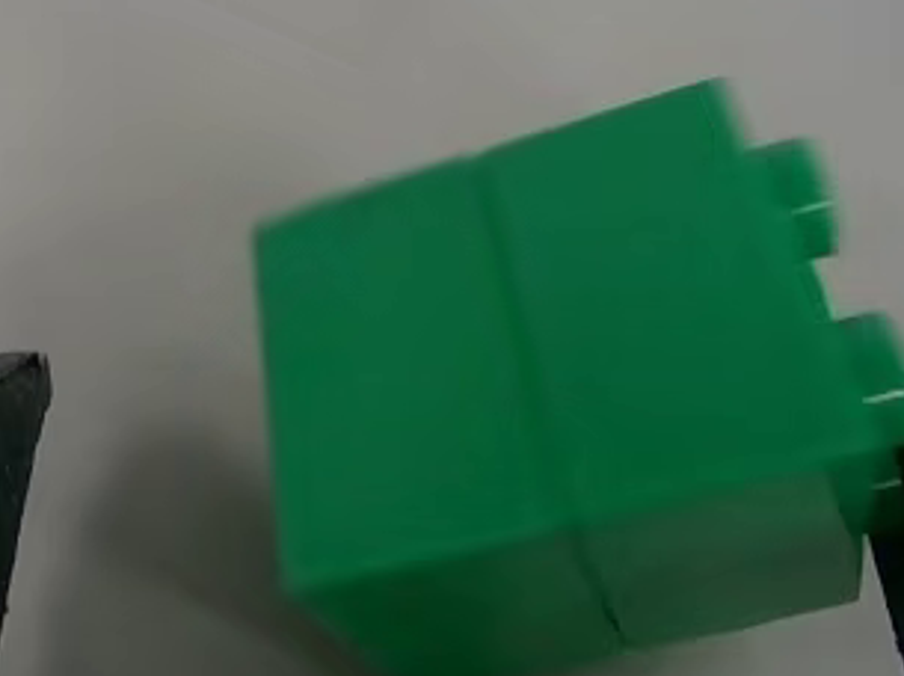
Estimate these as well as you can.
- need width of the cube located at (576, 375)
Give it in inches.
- around 1.7 in
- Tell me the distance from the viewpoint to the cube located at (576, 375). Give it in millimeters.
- around 81 mm
